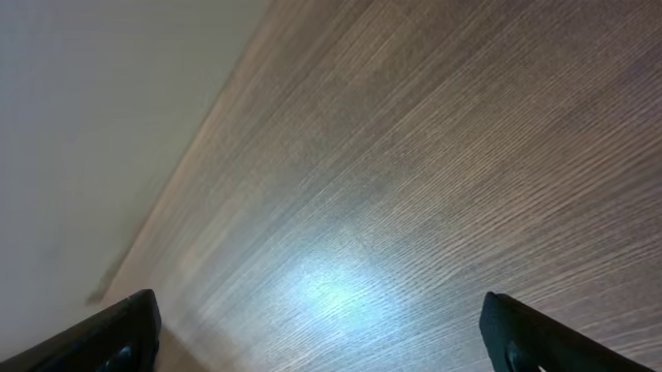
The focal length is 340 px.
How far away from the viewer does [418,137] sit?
301 millimetres

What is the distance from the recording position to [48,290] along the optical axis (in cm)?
70.2

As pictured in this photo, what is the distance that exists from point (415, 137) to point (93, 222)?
588mm

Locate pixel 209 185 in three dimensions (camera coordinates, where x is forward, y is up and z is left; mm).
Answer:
(521, -1, 184)

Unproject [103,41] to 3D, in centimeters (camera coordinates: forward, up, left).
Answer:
(35.9, 15.5, 24.2)

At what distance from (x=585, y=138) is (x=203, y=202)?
19.21 inches

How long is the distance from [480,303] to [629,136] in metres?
0.153

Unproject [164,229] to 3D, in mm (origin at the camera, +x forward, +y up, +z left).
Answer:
(619, -83, 302)

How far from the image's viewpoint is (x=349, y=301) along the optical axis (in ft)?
1.145

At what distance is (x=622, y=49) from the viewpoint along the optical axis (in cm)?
21.2

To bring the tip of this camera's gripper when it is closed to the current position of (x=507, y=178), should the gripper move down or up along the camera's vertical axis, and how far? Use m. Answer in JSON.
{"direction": "up", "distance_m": 0.040}

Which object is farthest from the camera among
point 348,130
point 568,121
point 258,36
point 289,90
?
point 258,36

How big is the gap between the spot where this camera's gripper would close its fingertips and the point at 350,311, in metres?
0.272

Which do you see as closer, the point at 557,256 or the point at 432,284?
the point at 557,256

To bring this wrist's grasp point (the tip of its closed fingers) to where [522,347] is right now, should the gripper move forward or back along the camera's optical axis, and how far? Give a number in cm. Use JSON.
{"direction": "back", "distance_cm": 1.7}

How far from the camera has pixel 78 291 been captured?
0.769 meters

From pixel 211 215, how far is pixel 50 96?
0.804 feet

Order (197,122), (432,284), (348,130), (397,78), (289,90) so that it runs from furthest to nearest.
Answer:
(197,122) > (289,90) > (348,130) > (397,78) > (432,284)

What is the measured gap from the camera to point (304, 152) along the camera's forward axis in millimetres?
391

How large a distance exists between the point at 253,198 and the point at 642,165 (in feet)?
1.259

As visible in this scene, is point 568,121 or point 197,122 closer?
point 568,121

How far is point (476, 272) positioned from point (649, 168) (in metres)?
0.129

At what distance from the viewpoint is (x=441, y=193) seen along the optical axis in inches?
11.32

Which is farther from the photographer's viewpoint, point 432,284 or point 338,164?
point 338,164

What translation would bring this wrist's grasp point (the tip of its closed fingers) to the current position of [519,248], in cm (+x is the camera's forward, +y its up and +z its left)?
(15.4, -1.3, -14.3)

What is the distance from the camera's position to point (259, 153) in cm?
44.5

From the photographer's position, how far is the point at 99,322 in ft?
0.230
